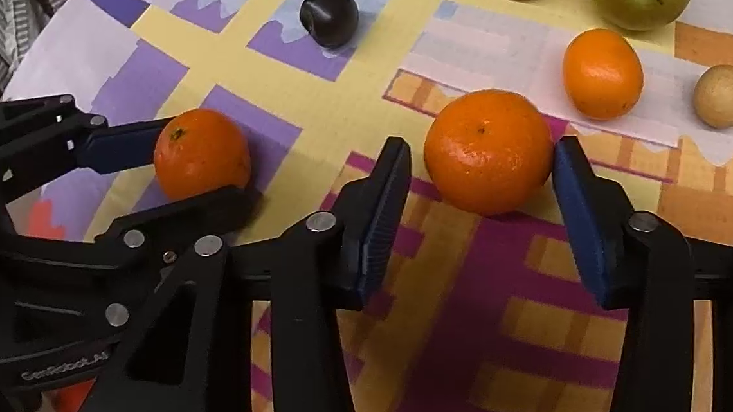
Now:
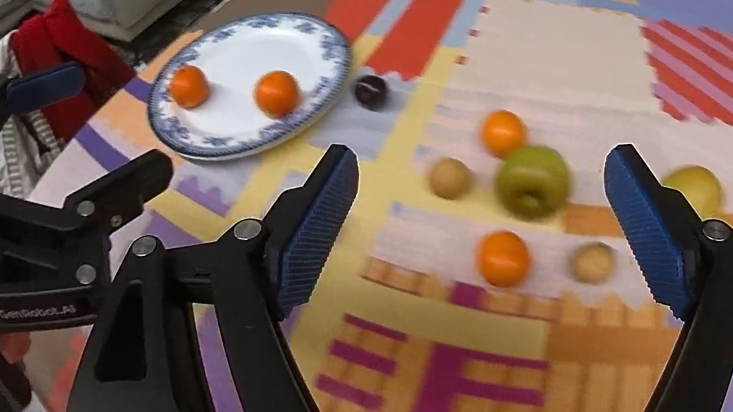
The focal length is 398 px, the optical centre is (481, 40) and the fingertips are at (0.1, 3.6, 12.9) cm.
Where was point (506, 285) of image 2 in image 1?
[603, 117]
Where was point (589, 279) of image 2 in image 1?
[716, 121]
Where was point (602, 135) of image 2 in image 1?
out of view
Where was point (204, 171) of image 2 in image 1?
out of view
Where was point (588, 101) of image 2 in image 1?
out of view
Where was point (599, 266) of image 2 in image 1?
out of view
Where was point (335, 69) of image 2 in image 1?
out of view
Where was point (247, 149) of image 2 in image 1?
out of view
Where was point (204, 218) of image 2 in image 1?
[197, 37]
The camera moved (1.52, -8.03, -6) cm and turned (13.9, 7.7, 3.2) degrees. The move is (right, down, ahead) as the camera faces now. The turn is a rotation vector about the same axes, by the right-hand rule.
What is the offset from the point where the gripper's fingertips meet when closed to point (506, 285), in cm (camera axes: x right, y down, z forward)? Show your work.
Match in image 1: (603, 117)
Lens distortion: too large to triangulate
Estimated depth ≈ 19.1 cm
Right of the camera ≈ 1.4 cm
Down from the camera ≈ 13.6 cm
Offset = (right, down, depth) − fingertips = (1.4, 13.6, 19.1) − (0.1, 3.6, 12.9) = (1.3, 10.0, 6.2) cm
Would the fingertips close on that exact spot? no
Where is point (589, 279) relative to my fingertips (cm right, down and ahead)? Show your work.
Match in image 1: (716, 121)
Lens distortion: too large to triangulate
Estimated depth ≈ 19.5 cm
Right of the camera ≈ 6.3 cm
Down from the camera ≈ 13.9 cm
Offset = (right, down, depth) − fingertips = (6.3, 13.9, 19.5) − (0.1, 3.6, 12.9) = (6.2, 10.3, 6.6) cm
Would the fingertips close on that exact spot? no
